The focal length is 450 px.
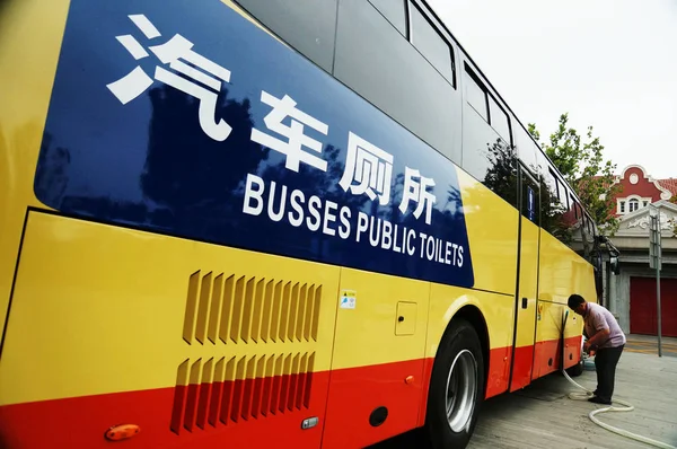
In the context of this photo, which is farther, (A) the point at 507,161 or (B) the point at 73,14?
(A) the point at 507,161

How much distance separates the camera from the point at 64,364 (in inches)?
54.3

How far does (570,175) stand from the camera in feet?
64.8

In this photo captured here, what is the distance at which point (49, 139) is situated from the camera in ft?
4.40

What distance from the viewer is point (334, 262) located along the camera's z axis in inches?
95.7

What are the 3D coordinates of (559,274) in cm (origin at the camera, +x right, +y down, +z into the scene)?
(331, 75, 672)

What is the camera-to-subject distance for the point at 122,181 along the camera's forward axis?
4.97ft

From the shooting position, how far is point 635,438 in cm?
466

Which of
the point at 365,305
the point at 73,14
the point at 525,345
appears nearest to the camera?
the point at 73,14

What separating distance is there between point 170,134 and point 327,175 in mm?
926

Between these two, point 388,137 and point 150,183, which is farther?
point 388,137

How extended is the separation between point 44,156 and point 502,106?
485 centimetres

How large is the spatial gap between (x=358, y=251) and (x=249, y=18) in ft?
4.39

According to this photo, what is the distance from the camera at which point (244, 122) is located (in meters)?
1.95

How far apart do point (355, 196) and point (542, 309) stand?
14.2 feet

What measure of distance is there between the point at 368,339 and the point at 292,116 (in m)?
1.38

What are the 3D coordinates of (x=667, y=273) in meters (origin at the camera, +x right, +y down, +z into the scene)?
(17.67, 2.64, 24.06)

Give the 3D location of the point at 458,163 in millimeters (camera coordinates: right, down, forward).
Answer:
(1050, -538, 3916)

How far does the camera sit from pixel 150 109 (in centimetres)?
161

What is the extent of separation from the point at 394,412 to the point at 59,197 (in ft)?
7.95

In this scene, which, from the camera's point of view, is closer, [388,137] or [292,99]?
[292,99]

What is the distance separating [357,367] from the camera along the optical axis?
2.61 metres

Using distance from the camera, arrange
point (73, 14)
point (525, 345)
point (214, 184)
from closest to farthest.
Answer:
point (73, 14) → point (214, 184) → point (525, 345)
